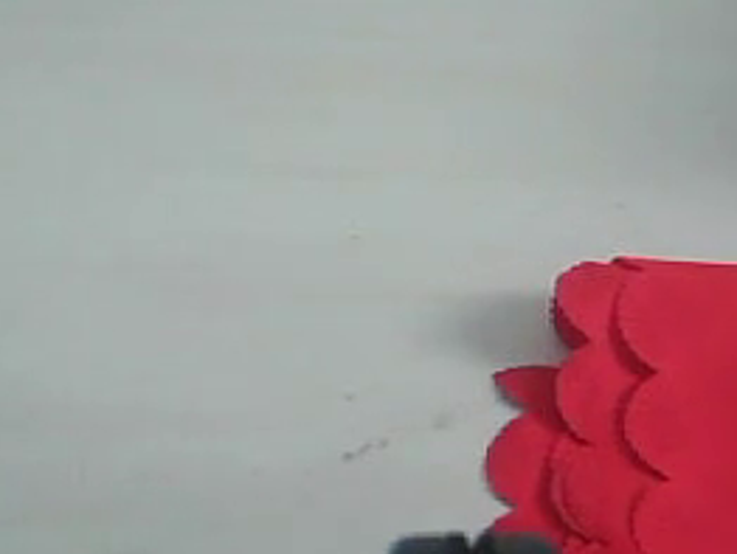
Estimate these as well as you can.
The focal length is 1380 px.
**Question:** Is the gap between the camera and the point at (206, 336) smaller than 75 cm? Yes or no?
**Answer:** yes

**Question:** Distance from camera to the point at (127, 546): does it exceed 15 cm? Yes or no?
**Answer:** yes

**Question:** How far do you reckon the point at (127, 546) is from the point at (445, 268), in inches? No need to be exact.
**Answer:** 6 in

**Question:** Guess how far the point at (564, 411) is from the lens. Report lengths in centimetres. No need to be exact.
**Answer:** 37 cm

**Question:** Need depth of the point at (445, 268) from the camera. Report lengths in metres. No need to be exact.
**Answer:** 0.44 m

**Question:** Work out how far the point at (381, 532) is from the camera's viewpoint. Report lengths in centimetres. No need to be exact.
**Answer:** 35 cm

